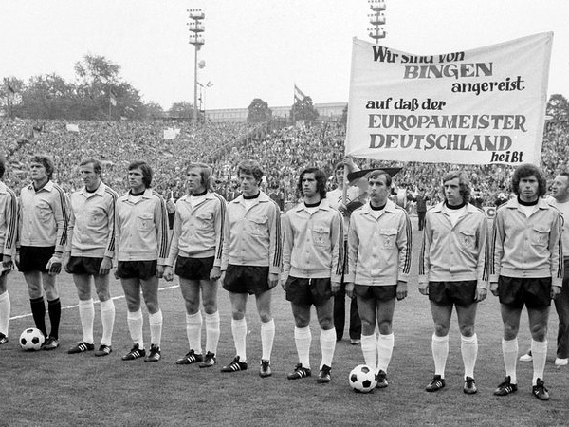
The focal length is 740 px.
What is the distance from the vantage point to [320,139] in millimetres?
54167

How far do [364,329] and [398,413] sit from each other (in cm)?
117

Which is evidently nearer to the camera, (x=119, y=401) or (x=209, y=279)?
(x=119, y=401)

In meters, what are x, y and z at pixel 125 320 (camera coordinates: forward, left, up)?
(10.64, 2.26, -1.52)

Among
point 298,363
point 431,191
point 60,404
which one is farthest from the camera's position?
point 431,191

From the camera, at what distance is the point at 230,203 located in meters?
7.87

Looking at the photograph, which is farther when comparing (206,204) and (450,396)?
(206,204)

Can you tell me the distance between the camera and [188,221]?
8.03 m

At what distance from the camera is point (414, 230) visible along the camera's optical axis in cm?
3361

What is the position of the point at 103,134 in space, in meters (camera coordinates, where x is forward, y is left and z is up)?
(62.14, 15.04, 6.59)

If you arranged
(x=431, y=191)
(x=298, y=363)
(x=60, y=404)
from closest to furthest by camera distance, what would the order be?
1. (x=60, y=404)
2. (x=298, y=363)
3. (x=431, y=191)

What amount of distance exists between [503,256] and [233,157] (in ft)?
159

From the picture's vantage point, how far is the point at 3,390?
6898 mm

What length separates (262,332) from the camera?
7.64 m

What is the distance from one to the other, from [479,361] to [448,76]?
10.8ft

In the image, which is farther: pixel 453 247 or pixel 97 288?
pixel 97 288

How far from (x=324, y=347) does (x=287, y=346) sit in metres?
1.64

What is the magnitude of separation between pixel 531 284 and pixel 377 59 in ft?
12.0

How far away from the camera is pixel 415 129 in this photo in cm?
871

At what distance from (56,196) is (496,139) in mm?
5173

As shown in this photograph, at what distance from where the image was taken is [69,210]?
8.91 meters

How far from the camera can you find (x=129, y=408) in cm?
634

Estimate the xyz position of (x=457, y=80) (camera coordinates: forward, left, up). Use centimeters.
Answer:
(865, -202, 155)
